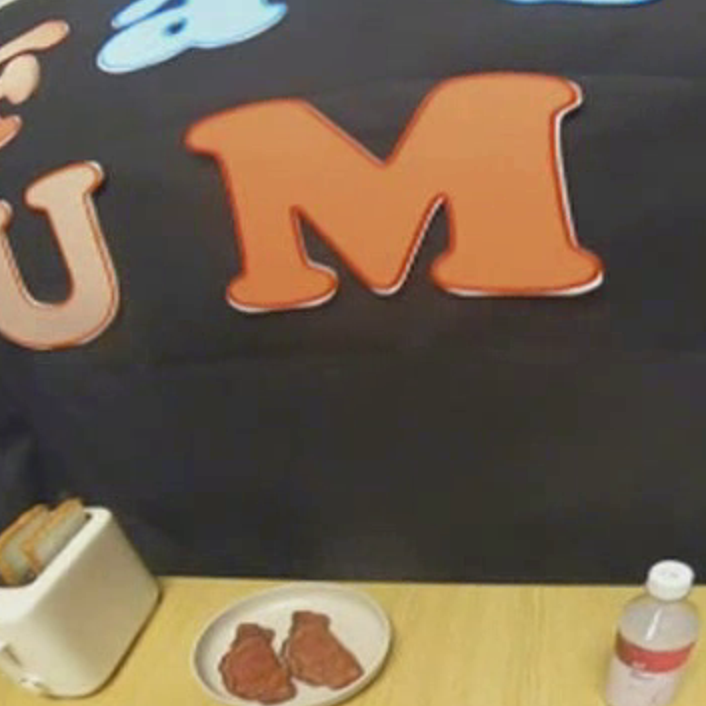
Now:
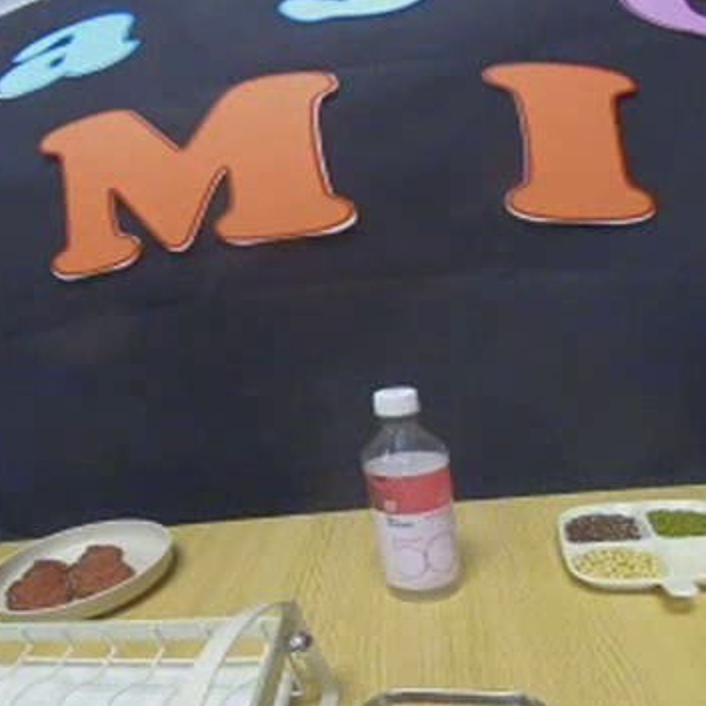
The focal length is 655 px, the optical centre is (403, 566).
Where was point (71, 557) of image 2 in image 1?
[276, 624]
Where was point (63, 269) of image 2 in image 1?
[240, 298]
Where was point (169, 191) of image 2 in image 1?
[371, 217]
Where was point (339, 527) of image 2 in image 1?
[547, 608]
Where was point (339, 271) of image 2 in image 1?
[568, 335]
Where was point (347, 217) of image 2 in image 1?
[591, 275]
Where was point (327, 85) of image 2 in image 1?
[567, 97]
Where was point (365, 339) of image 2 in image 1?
[587, 414]
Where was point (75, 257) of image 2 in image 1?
[254, 286]
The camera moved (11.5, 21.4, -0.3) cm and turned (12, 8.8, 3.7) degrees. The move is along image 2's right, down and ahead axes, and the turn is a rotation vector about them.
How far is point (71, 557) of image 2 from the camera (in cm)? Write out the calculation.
Match in image 1: (276, 624)
Lens distortion: too large to triangulate
Depth by eye ≈ 61.6 cm
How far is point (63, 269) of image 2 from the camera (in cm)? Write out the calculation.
Match in image 1: (240, 298)
Lens distortion: too large to triangulate
Depth by eye ≈ 58.4 cm
